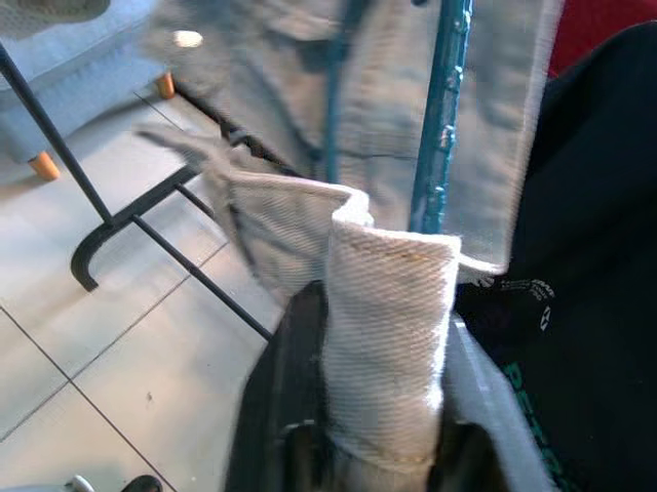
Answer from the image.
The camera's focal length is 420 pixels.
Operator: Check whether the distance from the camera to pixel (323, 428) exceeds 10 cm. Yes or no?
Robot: No.
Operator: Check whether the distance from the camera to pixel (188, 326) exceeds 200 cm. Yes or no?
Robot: No.
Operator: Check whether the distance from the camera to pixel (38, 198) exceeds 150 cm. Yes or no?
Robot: No.
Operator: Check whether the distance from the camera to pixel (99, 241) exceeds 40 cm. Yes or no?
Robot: Yes.
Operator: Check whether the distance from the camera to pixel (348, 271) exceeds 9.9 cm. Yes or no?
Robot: No.
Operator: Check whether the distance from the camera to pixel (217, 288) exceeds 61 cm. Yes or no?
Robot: Yes.
